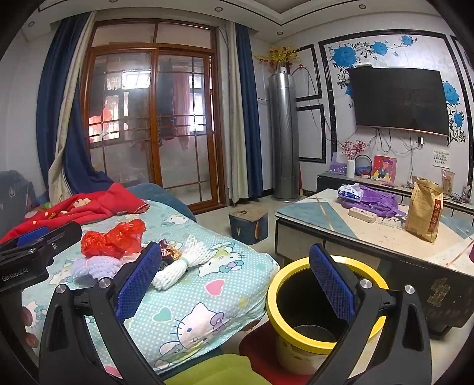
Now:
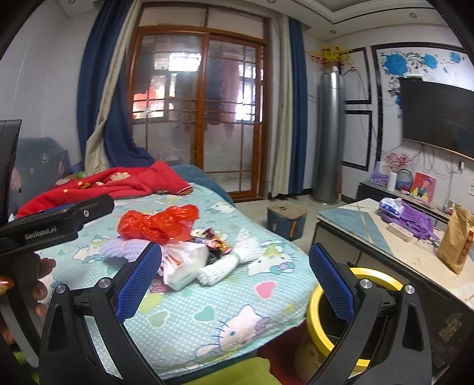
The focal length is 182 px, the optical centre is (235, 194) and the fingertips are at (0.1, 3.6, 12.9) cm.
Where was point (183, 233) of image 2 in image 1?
[133, 245]
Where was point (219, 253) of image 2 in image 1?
[170, 260]
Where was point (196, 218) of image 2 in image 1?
[144, 230]
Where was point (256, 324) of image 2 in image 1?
[210, 319]
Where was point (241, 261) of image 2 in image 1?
[190, 265]
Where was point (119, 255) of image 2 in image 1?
[85, 272]
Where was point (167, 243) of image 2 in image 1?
[122, 256]
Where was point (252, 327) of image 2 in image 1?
[207, 323]
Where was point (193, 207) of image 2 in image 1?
[139, 221]
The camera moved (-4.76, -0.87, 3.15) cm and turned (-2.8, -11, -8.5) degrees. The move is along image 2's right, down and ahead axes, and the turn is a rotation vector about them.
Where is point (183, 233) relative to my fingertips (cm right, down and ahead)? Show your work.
In image 1: (133, 245)
Lens distortion: too large to triangulate
Depth ≈ 25.7 cm
Right of the camera ≈ -7.7 cm
Down from the camera ≈ 5.7 cm
Offset = (right, down, depth) − fingertips = (-7.7, 5.7, 25.7) − (0.1, 3.6, 12.9) = (-7.8, 2.1, 12.8) cm
Between the fingers? no
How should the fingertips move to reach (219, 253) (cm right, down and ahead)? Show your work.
In image 1: (170, 260)
Lens distortion: too large to triangulate
Depth ≈ 30.7 cm
Right of the camera ≈ -2.8 cm
Down from the camera ≈ 10.4 cm
Offset = (right, down, depth) − fingertips = (-2.8, 10.4, 30.7) − (0.1, 3.6, 12.9) = (-2.9, 6.8, 17.8) cm
Between the fingers? no
